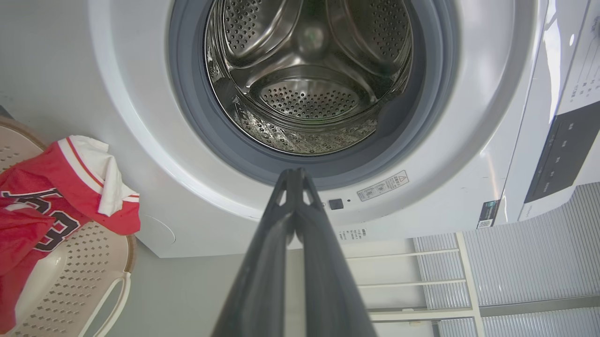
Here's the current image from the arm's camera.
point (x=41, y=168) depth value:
27 cm.
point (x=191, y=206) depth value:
42 cm.
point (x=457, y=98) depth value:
28 cm.
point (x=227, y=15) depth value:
59 cm.
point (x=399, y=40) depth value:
55 cm.
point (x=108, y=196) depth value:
32 cm.
